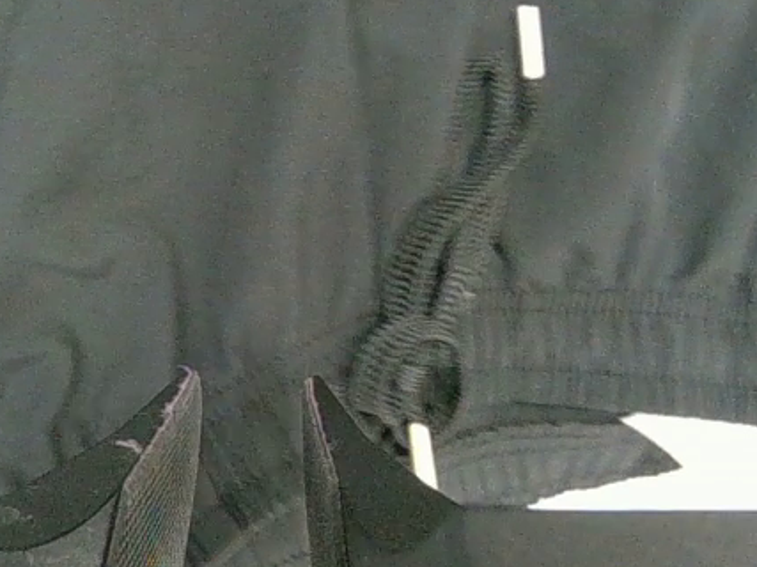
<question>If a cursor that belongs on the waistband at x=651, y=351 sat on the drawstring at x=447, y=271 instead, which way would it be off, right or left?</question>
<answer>Left.</answer>
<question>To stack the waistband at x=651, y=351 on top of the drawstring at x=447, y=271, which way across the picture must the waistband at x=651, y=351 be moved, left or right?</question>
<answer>Left.</answer>
